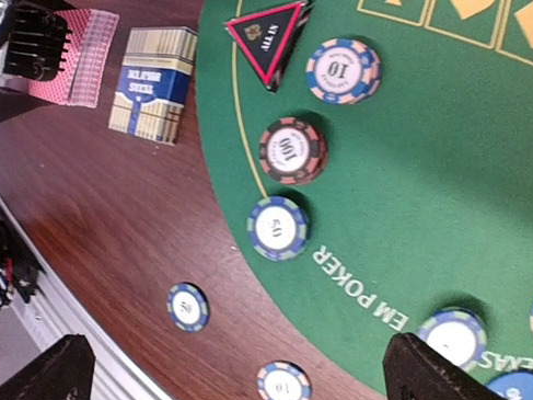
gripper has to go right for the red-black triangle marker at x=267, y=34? Yes.
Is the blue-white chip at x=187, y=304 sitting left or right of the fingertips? Pretty sure it's left.
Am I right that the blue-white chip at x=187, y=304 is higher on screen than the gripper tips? Yes.
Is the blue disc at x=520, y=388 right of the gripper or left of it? Right, judging by the image.
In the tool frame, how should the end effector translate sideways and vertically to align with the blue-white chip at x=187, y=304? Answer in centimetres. Move the gripper 3.8 centimetres left and 12.2 centimetres down.
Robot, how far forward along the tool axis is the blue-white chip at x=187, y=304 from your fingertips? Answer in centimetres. Around 14.4 centimetres forward.
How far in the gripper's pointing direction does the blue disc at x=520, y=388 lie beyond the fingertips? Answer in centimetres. 1.4 centimetres in the pointing direction.
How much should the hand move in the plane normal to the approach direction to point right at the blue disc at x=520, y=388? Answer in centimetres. The alignment correction needed for the blue disc at x=520, y=388 in the tool frame is 16.1 centimetres right and 8.5 centimetres down.
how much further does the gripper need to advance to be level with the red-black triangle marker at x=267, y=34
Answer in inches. 7.5 inches forward.
